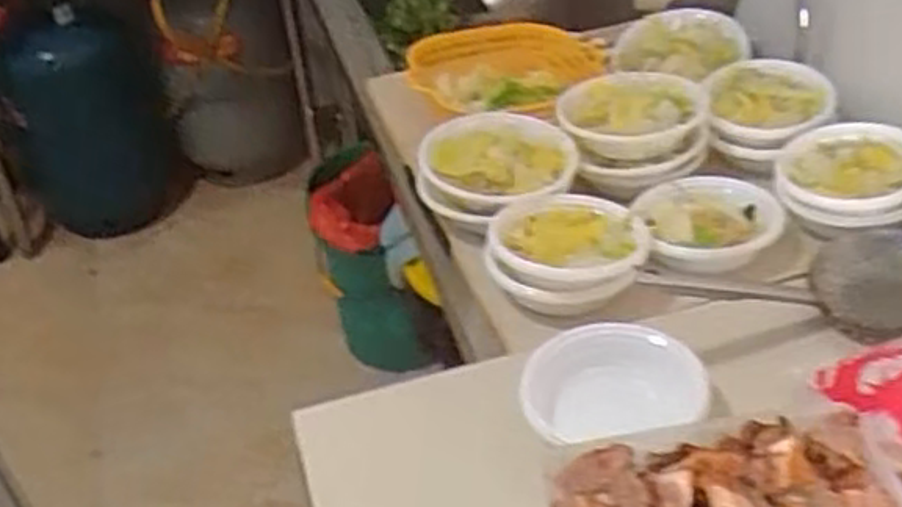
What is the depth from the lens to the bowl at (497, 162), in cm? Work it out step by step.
Edges: (424, 179), (570, 137)
Real span across the view ≈ 16.7 cm
Apparent span = √((570 − 424)² + (179 − 137)²) = 152 px
Focal length ≈ 1040 px
Distance = focal length × real span / apparent span = 1040 × 16.7 / 152 = 114.3 cm
